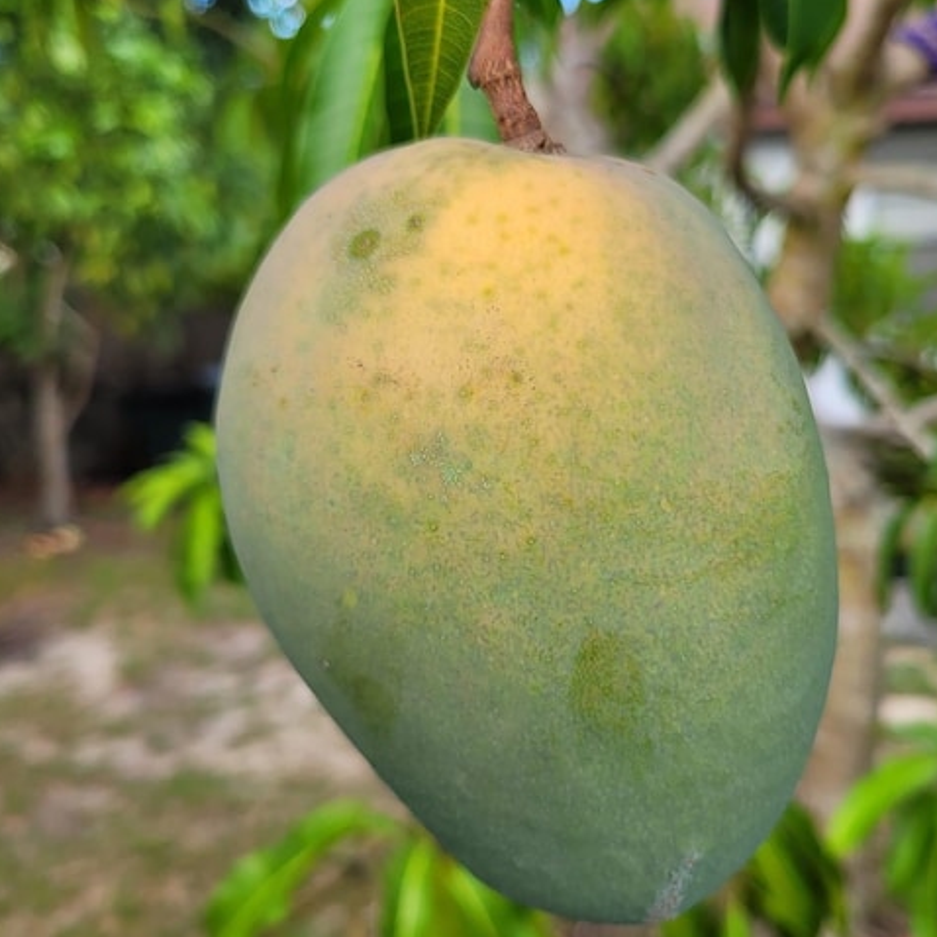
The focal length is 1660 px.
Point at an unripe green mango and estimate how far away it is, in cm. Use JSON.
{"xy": [536, 516], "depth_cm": 26.0}
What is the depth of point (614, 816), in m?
0.268
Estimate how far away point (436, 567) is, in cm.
26.2
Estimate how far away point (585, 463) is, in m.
0.260
